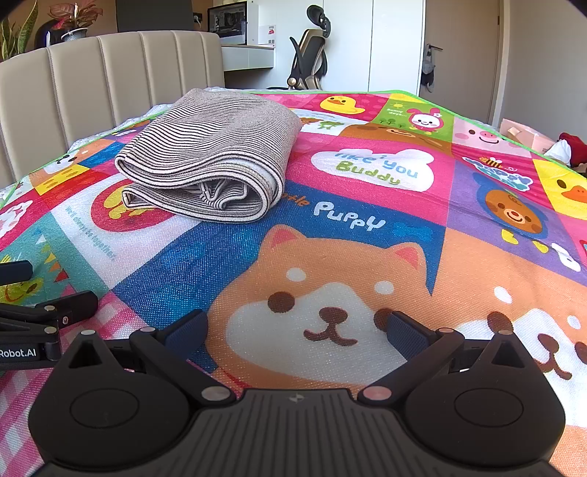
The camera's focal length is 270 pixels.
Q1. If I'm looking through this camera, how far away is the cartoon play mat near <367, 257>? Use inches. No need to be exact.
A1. 8

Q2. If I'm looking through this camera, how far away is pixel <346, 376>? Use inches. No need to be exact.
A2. 5

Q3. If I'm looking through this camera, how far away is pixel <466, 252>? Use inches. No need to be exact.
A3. 8

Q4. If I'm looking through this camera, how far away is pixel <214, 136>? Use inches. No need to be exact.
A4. 9

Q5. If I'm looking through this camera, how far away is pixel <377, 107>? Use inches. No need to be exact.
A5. 25

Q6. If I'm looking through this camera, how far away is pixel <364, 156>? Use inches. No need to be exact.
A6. 13

